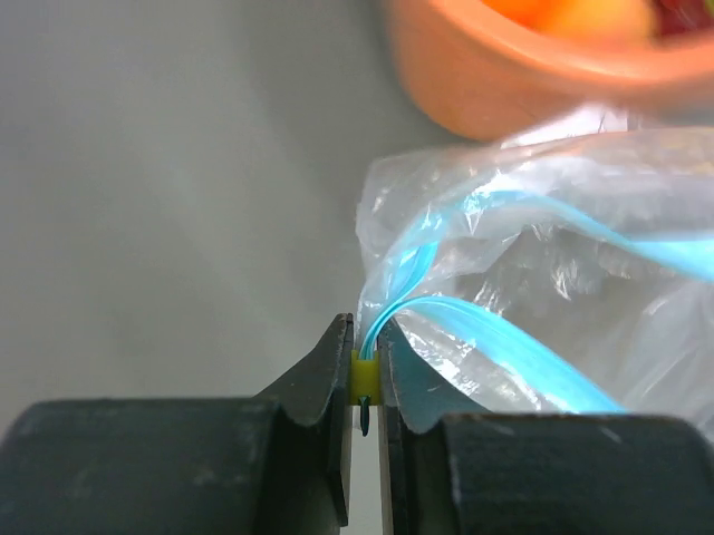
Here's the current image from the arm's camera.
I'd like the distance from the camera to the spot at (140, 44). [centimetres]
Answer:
28.3 cm.
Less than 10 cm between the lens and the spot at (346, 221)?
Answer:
Nope.
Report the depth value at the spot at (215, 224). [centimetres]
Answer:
28.9 cm.
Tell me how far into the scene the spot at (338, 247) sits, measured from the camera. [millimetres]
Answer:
289 mm.
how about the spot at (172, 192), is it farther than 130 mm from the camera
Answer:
Yep.
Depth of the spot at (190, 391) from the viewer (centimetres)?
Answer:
29.5 cm.
